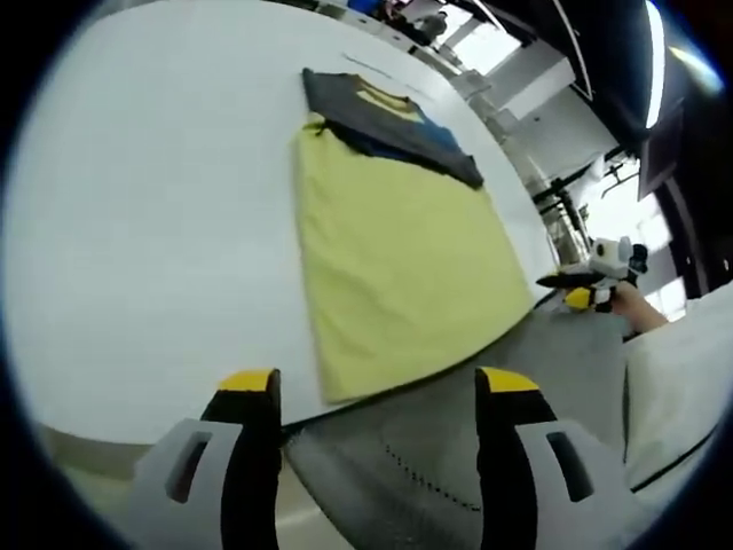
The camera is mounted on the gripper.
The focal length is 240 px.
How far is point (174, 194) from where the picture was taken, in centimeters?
Approximately 11.4 cm.
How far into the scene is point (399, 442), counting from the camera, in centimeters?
That's 14.8 cm.
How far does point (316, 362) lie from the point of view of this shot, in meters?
It's about 0.134 m away.
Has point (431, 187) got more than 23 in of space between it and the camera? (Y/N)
N
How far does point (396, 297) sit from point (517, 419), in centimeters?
Roughly 13.3 cm in a straight line.
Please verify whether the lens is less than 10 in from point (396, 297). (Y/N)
Y
